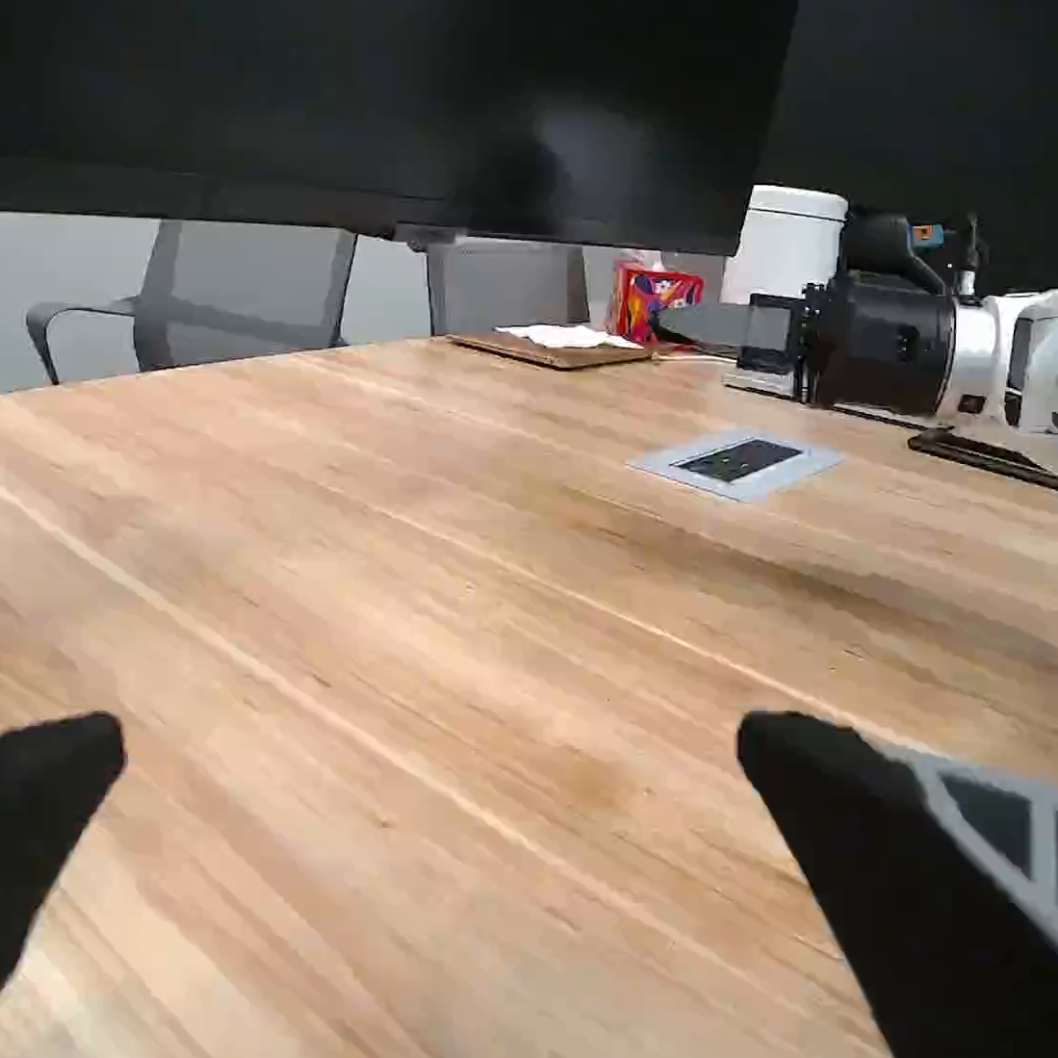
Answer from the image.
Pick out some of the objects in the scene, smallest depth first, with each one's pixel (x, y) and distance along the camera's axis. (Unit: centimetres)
white cylindrical container: [789, 240], 137.5 cm
gray mesh office chair: [481, 284], 154.6 cm
gray mesh office chair: [211, 292], 180.5 cm

